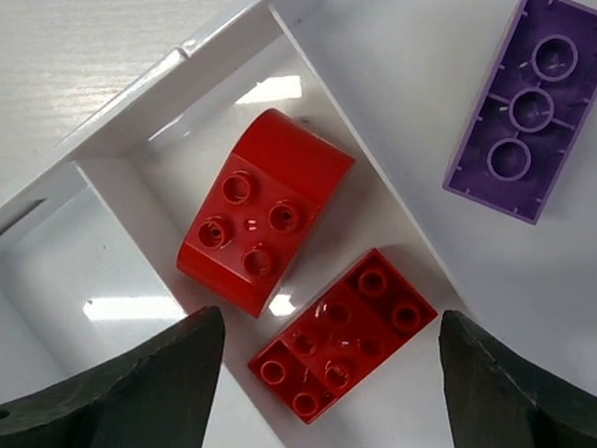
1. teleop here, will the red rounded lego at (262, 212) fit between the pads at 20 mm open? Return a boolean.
false
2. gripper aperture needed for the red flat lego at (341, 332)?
Approximately 31 mm.
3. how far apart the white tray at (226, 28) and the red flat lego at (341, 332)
approx 101 mm
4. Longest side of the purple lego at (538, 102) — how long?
62 mm end to end.
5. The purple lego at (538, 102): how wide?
roughly 31 mm
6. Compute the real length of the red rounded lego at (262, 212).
58 mm end to end.
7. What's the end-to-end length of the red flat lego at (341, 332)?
Around 61 mm, longest side.
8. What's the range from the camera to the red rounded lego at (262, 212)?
Maybe 161 mm.
